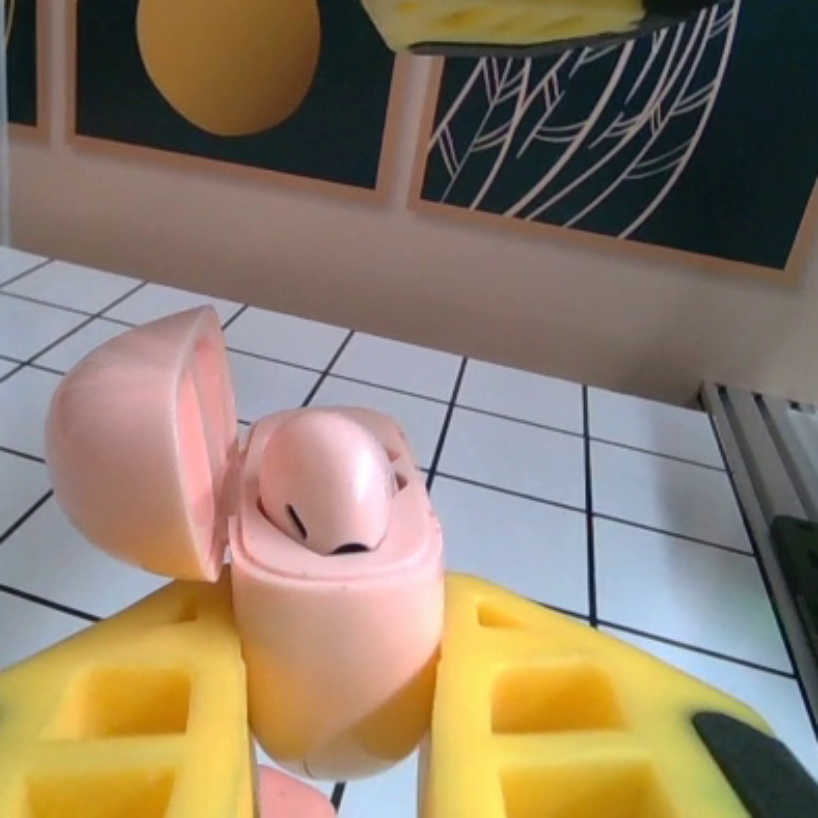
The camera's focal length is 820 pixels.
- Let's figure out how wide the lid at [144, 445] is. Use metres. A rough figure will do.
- 0.02 m
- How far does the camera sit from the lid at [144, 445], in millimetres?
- 72 mm
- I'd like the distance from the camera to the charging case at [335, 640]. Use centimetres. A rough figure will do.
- 7 cm
